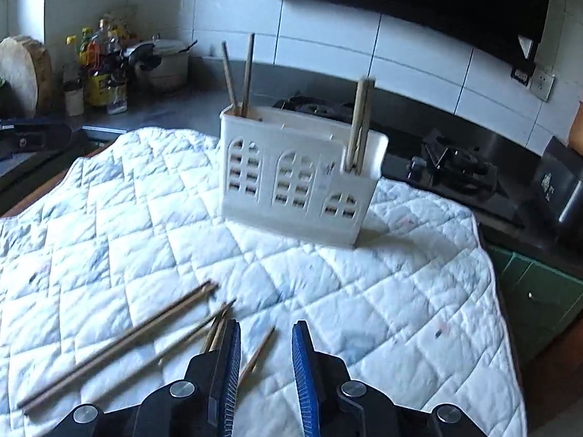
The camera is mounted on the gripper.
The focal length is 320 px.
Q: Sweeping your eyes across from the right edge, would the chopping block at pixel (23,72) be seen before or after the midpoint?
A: After.
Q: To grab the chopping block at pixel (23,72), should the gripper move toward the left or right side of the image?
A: Left.
